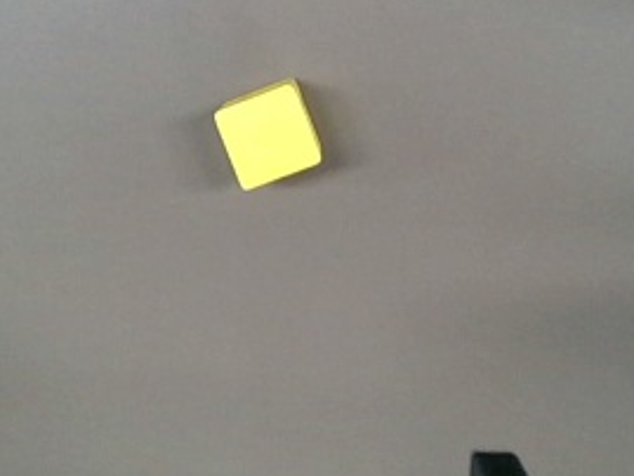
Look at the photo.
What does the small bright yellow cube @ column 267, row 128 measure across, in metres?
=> Approximately 0.05 m
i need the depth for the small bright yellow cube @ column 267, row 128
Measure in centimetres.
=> Approximately 53 cm
